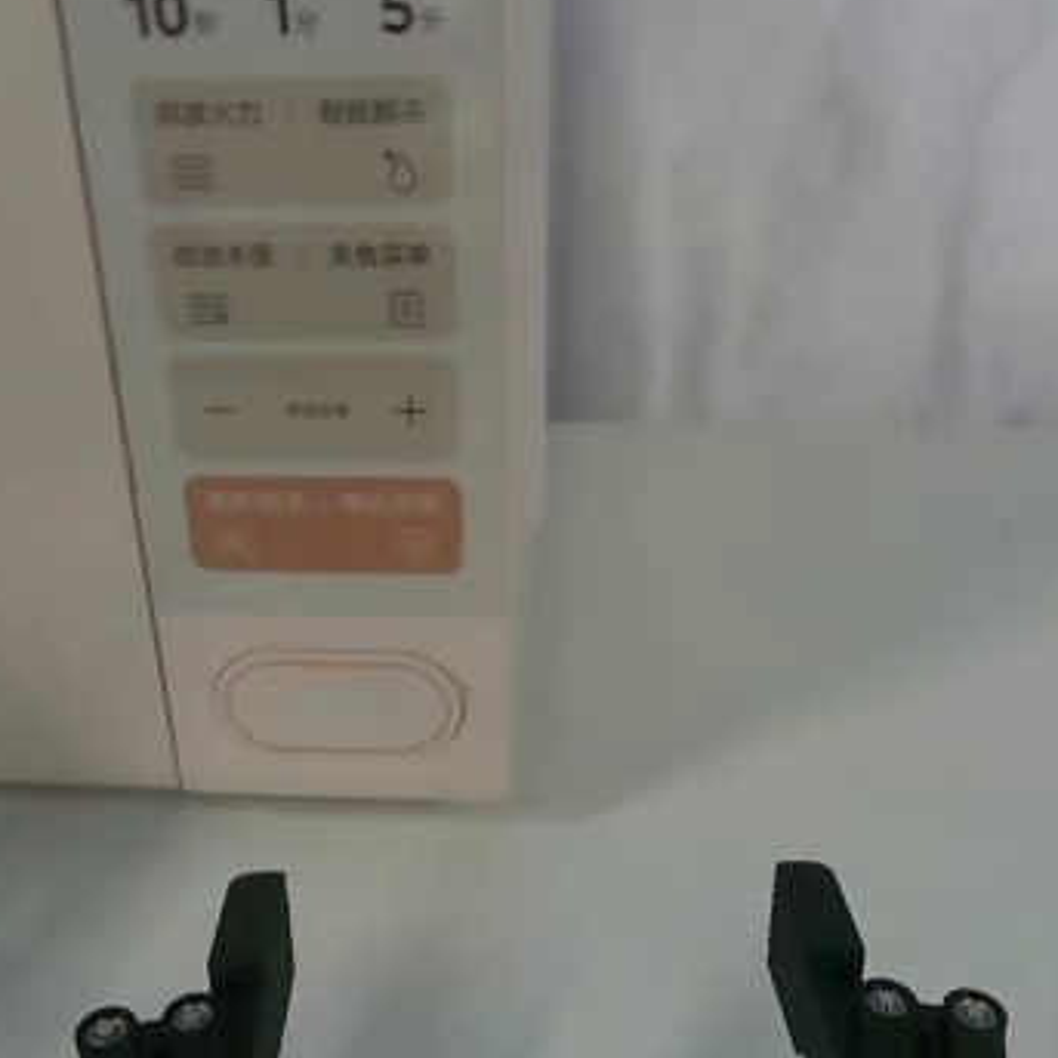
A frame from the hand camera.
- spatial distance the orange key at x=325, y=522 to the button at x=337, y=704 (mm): 47
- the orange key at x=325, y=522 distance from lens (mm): 255
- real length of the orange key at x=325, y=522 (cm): 5.8
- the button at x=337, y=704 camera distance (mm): 277
